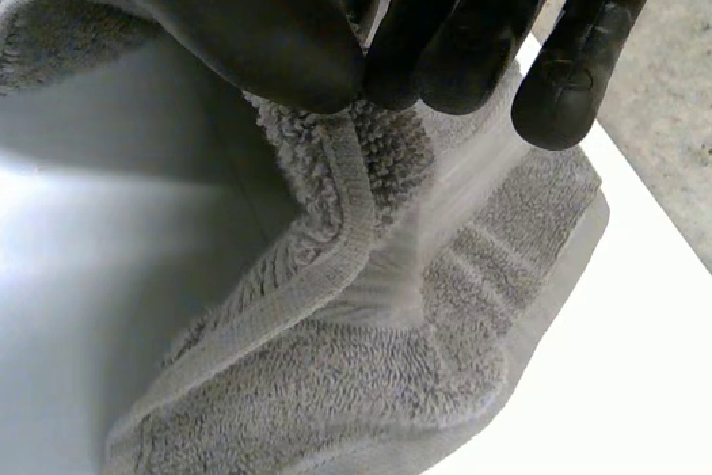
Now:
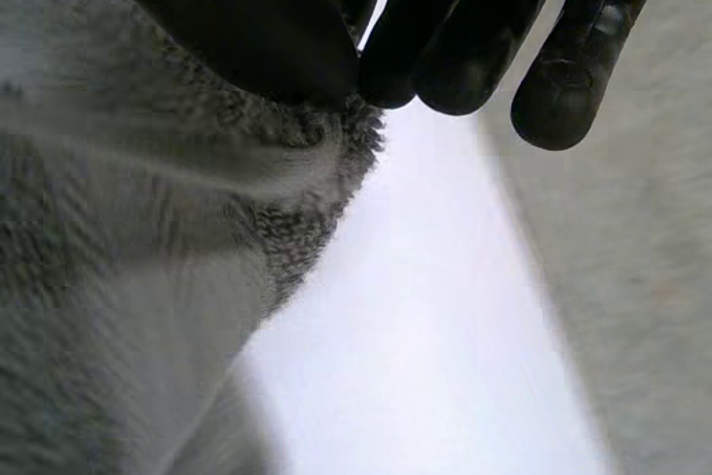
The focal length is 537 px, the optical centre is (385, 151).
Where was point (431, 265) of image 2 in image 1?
[661, 327]
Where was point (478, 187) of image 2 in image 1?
[661, 236]
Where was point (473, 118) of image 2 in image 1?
[630, 165]
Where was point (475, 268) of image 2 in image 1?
[695, 323]
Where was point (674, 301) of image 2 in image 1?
out of view
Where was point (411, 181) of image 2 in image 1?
[610, 238]
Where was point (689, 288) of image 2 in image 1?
out of view
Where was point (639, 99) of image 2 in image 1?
out of view
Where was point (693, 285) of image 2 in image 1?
out of view
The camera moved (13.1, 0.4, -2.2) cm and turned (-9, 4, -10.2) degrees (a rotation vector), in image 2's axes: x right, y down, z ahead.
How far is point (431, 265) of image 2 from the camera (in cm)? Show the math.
Same point in image 1: (661, 327)
Lens distortion: small
With the camera's turn undone = (661, 327) rotated by (9, -4, 10.2) degrees = (579, 273)
Parallax in x = 579 - 431 = 148 px
Pixels from centre = 579 - 385 = 194 px
Depth = (focal length · move right - pixels from centre · move ahead) / parallax = (537 · 13.1 - 194 · (-2.2)) / 148 = (7034.7 - (-426.8)) / 148 = 7461.5 / 148 = 50.4 cm
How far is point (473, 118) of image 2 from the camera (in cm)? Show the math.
Same point in image 1: (630, 165)
Lens distortion: small
With the camera's turn undone = (630, 165) rotated by (9, -4, 10.2) degrees = (588, 120)
Parallax in x = 588 - 473 = 115 px
Pixels from centre = 588 - 385 = 203 px
Depth = (focal length · move right - pixels from centre · move ahead) / parallax = (537 · 13.1 - 203 · (-2.2)) / 115 = (7034.7 - (-446.6)) / 115 = 7481.3 / 115 = 65.1 cm
